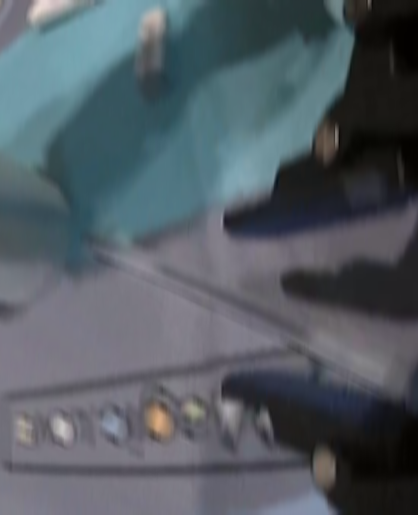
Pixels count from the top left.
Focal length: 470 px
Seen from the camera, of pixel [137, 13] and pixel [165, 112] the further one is pixel [137, 13].
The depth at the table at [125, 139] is 23.4 centimetres.
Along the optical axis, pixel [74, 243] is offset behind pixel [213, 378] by 6.6 centimetres.
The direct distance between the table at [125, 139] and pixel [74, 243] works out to 6.0 centimetres.
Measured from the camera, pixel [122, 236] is 21.2 centimetres away.
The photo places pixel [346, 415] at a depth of 8.0 centimetres.
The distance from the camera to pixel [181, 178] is 20.4 centimetres.
